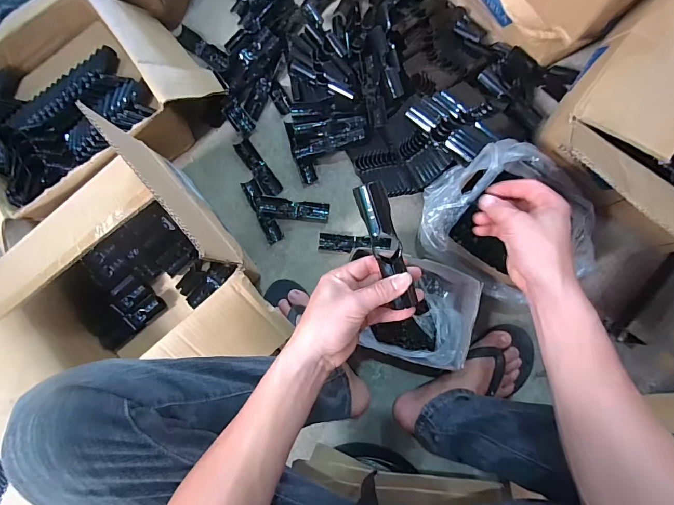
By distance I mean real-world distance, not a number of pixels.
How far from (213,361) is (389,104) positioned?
0.501 metres

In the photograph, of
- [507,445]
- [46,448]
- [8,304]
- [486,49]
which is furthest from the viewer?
[486,49]

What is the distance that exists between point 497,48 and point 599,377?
0.597 m

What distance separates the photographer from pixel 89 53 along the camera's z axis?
64.0 cm

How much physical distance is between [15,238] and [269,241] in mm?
429

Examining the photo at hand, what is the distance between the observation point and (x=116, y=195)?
537 millimetres

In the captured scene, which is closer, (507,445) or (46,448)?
(46,448)

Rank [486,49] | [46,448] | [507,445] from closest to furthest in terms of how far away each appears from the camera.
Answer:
[46,448] → [507,445] → [486,49]

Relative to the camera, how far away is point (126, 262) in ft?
2.218

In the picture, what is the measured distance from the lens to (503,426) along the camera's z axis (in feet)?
1.517

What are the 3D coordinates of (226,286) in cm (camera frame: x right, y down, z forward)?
(-16.7, 5.2, 54.5)

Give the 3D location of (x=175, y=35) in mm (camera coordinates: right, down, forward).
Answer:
(-326, -433, 738)

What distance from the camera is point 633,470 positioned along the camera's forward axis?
11.87 inches

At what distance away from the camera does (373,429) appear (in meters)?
0.643

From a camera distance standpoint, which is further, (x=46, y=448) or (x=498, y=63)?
(x=498, y=63)

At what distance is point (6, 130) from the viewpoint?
0.606 metres

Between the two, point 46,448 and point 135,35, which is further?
point 135,35

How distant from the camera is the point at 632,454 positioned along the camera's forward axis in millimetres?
306

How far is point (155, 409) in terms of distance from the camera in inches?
13.31

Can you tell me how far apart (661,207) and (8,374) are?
90.6cm

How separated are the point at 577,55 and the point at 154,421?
2.837 ft

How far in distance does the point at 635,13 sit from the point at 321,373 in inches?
28.60

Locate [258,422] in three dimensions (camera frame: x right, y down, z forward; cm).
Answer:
(-7.3, 15.6, 32.9)
